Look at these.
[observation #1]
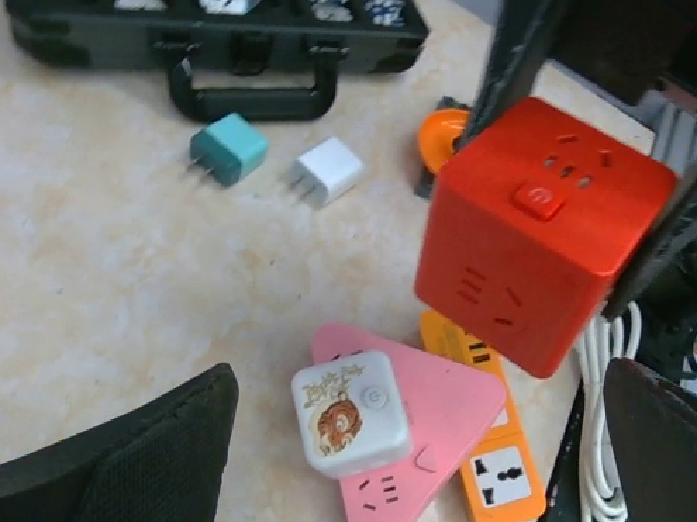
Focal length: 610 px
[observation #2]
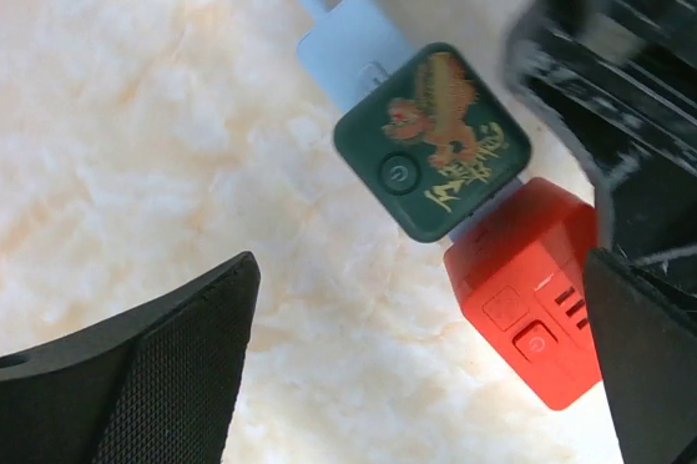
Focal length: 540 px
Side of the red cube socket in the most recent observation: right.
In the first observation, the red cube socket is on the right.
